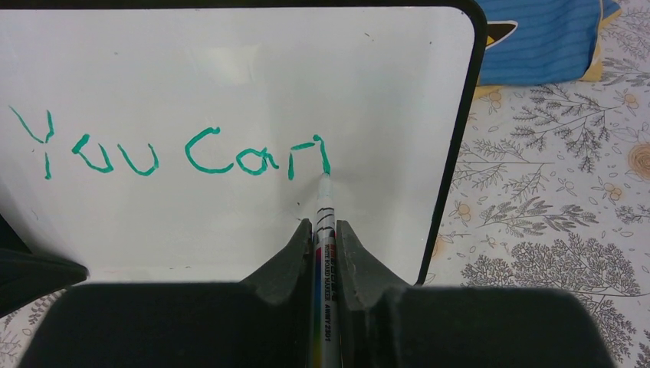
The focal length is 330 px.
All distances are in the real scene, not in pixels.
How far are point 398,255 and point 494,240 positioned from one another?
12.1 centimetres

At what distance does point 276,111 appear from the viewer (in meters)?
0.169

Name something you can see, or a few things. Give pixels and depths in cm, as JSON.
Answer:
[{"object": "marker", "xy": [325, 203], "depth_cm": 15.2}]

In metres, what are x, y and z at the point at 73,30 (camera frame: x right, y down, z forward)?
(-0.116, -0.072, 0.150)

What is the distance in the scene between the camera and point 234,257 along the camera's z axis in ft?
0.791

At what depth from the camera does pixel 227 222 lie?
219mm

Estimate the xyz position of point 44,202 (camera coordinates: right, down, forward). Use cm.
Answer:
(-18.5, 0.9, 21.4)

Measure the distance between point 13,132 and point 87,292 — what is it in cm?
21.7

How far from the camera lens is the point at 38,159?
0.635ft

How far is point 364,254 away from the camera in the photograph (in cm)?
10.3

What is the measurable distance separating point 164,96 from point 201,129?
24 millimetres

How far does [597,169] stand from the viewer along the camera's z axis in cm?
31.8

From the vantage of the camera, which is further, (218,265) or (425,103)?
(218,265)

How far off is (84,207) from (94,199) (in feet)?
0.038

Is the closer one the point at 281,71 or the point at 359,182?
the point at 281,71

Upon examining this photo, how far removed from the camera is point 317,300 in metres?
0.100

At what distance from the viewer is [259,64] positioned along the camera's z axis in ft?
0.510
